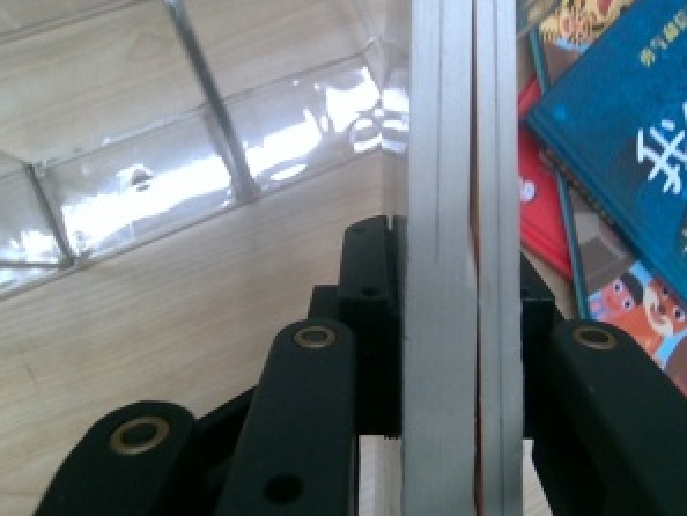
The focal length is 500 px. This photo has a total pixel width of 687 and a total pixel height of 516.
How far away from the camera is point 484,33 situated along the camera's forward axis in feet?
0.236

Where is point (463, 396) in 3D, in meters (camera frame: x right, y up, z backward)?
(0.017, -0.019, -0.069)

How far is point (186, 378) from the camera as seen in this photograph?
228 millimetres

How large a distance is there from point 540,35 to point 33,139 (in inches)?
9.09

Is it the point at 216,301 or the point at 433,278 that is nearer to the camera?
the point at 433,278

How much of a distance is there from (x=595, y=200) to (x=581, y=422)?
189 millimetres

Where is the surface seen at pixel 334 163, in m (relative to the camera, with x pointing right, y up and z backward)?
(-0.004, 0.045, -0.236)

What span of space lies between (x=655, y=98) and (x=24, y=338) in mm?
303

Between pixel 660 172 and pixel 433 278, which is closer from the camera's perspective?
pixel 433 278

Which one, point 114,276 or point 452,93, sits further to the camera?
point 114,276

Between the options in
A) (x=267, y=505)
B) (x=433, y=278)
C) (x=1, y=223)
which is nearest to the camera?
(x=267, y=505)

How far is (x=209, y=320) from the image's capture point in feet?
0.752

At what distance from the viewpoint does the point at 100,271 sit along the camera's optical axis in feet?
0.733

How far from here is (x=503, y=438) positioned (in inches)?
2.74

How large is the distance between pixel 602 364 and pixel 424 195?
3.4 cm

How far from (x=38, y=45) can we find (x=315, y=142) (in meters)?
0.125

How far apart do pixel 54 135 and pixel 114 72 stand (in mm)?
37

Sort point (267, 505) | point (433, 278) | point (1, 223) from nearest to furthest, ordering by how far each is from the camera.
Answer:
point (267, 505), point (433, 278), point (1, 223)

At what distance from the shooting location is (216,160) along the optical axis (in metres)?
0.230

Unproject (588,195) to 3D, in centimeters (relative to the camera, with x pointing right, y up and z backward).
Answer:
(11.3, 2.9, -22.5)

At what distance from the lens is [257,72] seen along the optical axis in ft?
0.761

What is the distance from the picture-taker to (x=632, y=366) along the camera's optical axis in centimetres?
6.7

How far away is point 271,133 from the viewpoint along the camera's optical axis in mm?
233
